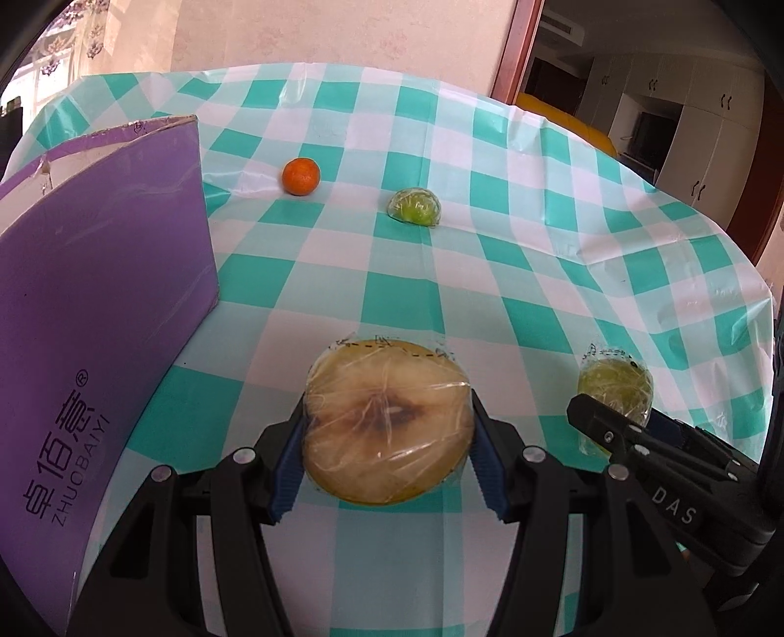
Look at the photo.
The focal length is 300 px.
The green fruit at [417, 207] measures 5.3 centimetres across.
